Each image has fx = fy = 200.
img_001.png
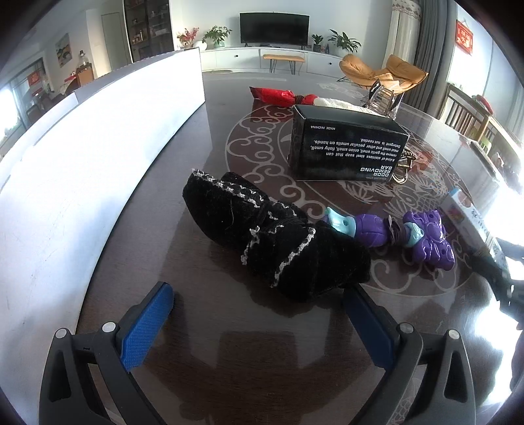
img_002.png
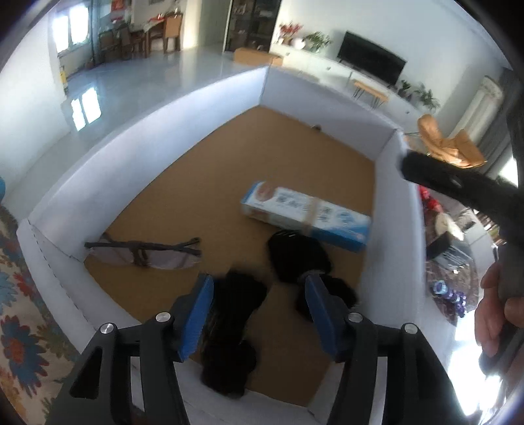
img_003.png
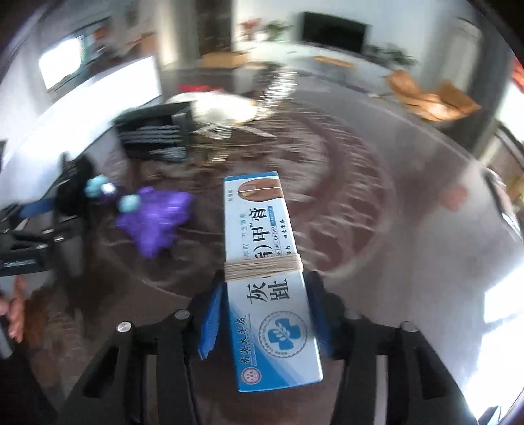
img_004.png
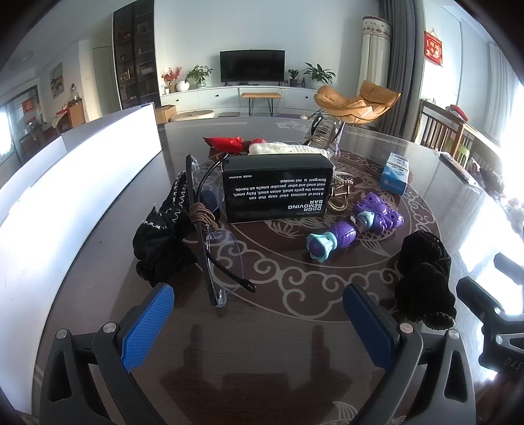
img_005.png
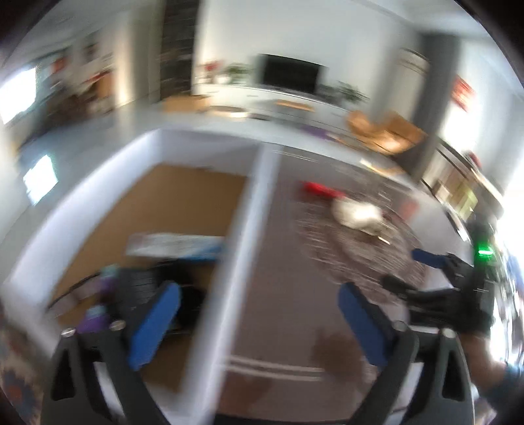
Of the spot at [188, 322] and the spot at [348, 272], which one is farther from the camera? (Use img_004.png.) the spot at [348, 272]
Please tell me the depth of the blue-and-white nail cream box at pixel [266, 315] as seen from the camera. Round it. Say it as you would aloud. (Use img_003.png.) four inches
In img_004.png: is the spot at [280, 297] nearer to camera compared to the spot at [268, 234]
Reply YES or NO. YES
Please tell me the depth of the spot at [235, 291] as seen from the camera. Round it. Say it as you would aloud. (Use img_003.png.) four inches
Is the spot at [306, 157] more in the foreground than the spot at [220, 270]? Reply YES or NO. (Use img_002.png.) NO
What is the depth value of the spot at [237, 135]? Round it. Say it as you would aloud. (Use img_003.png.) nine inches
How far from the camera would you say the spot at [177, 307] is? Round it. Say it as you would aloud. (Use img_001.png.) four inches
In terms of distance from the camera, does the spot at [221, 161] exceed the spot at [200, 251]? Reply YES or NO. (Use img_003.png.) YES
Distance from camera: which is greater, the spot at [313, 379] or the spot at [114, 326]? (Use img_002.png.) the spot at [313, 379]
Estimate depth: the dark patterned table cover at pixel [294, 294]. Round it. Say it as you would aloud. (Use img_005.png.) eleven inches
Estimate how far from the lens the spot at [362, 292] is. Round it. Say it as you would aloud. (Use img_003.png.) five inches
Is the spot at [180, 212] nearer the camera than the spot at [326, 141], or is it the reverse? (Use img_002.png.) the spot at [180, 212]
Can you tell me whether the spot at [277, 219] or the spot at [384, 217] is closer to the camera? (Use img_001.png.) the spot at [277, 219]
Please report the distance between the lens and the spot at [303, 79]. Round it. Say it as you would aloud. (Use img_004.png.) ninety-four inches
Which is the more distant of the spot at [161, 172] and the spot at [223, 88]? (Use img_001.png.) the spot at [223, 88]
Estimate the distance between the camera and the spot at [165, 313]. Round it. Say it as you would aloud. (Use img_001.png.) four inches
